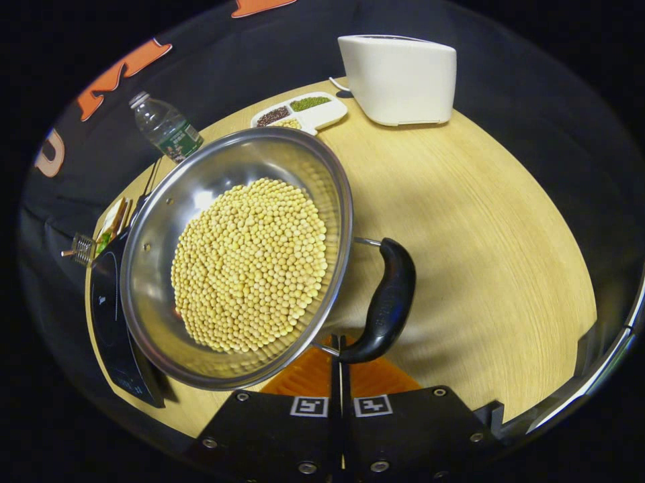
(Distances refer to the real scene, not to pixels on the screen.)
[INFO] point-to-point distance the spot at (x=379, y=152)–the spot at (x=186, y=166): 22.5 centimeters
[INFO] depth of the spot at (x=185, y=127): 20.2 centimeters
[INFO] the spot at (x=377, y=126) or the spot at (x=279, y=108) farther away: the spot at (x=279, y=108)
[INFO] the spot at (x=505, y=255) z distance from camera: 13.3 centimeters
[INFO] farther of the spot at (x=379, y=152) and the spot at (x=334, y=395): the spot at (x=379, y=152)
